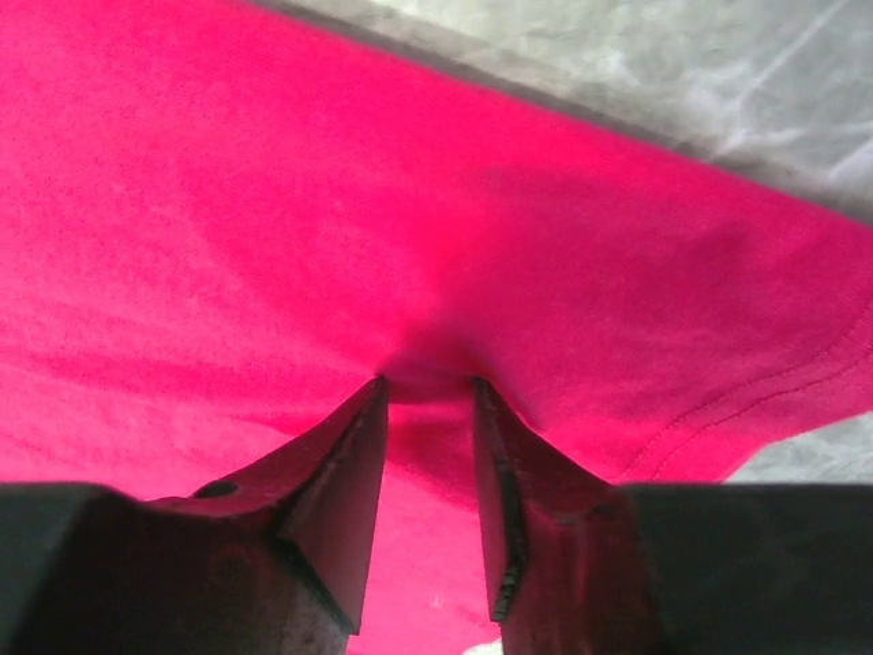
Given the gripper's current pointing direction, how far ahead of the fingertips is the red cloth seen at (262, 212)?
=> 12 mm
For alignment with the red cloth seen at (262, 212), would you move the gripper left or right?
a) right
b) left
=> b)
